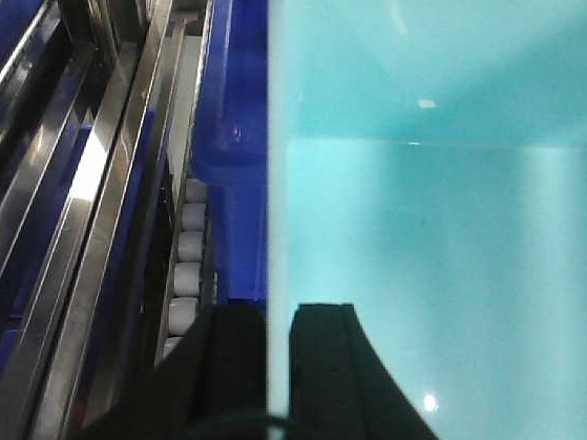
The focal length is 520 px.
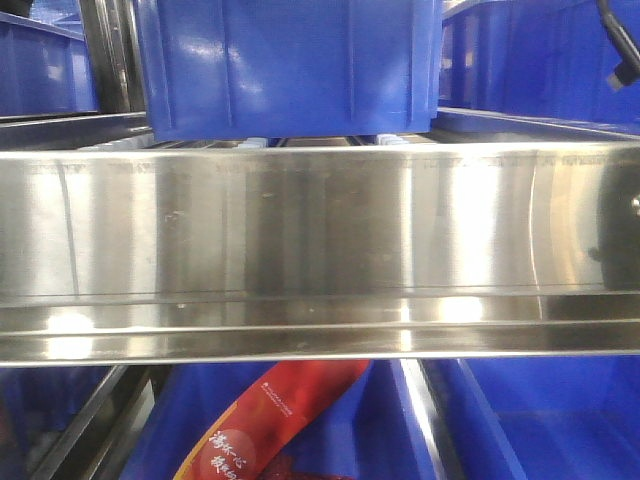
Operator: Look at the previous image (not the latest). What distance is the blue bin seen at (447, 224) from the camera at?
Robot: Approximately 22.4 centimeters.
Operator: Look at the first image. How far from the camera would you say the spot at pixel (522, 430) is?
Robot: Approximately 21.1 centimeters.
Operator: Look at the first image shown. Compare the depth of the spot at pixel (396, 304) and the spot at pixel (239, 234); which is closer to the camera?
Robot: The spot at pixel (396, 304).
